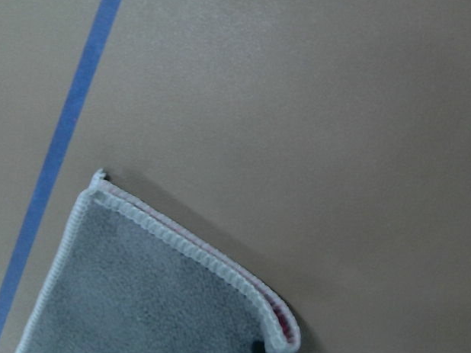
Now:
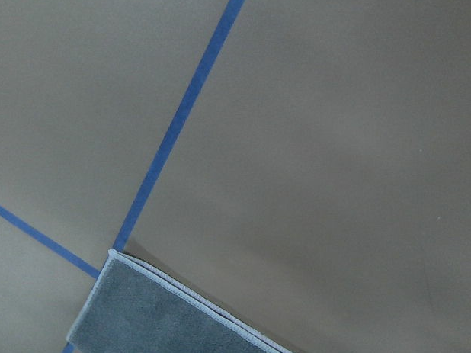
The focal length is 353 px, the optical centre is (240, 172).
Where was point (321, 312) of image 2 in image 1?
out of view
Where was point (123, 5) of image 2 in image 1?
out of view
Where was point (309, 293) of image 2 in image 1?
out of view
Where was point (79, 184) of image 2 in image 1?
out of view
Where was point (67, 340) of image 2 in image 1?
out of view
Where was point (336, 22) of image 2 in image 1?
out of view
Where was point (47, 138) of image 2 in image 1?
out of view
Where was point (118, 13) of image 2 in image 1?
out of view
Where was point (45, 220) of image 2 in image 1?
out of view
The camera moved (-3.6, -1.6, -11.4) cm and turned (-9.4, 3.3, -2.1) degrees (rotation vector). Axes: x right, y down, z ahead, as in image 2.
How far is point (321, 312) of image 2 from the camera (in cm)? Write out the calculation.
Same point in image 1: out of view, so can't triangulate
Estimated depth ≈ 28.8 cm
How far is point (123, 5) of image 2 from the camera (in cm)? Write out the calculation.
Same point in image 1: out of view, so can't triangulate
Estimated depth ≈ 27.1 cm
